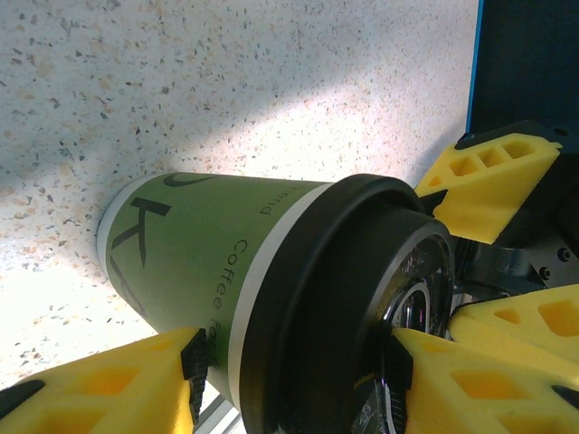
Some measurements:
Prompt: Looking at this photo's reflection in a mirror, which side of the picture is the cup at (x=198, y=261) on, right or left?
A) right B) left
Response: A

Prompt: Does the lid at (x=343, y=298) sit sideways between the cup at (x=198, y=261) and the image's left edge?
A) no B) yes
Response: A

